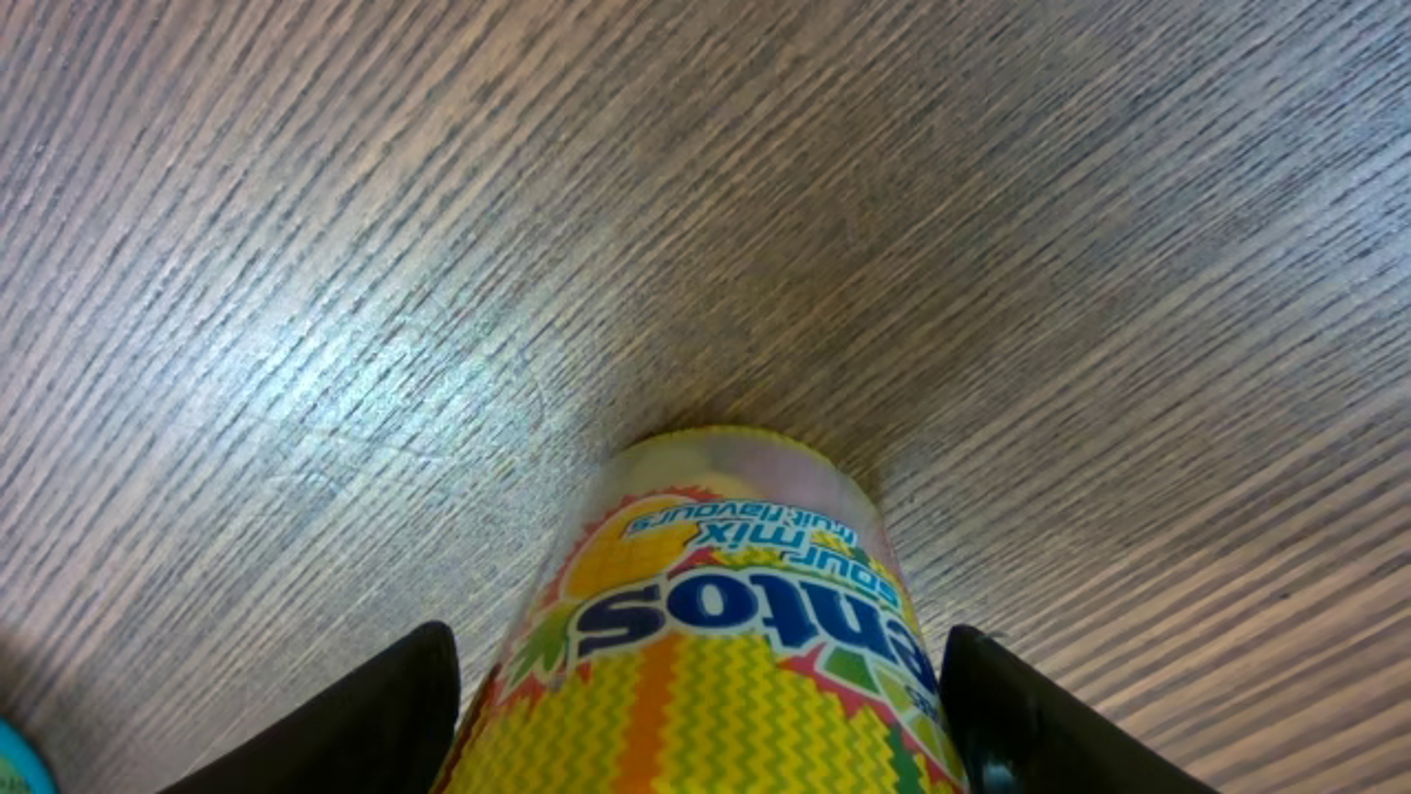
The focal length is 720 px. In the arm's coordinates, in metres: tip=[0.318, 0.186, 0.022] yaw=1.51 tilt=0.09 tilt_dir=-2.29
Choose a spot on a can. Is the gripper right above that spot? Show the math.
Can: pixel (713, 669)
Going straight down, the gripper lands at: (713, 523)
Error right in the picture ≈ 0.003 m
Error up in the picture ≈ 0.019 m, ignoring height (the point only appears below the landing spot because of the viewpoint)
Picture right, in the arm's axes = (cos(yaw), sin(yaw)) = (cos(1.51), sin(1.51)) = (0.061, 0.998)
Picture up, in the arm's axes = (-sin(yaw), cos(yaw)) = (-0.998, 0.061)
Move = error right × picture right + error up × picture up = 0.003 × (0.061, 0.998) + 0.019 × (-0.998, 0.061) = (-0.019, 0.004) m
Target = tip + move = (0.318, 0.186) + (-0.019, 0.004) = (0.299, 0.190) m
Length of the move = √((-0.019)² + 0.004²) = 0.019 m
Lined up (within 0.02 m)? 0.019 < 0.02, so yes
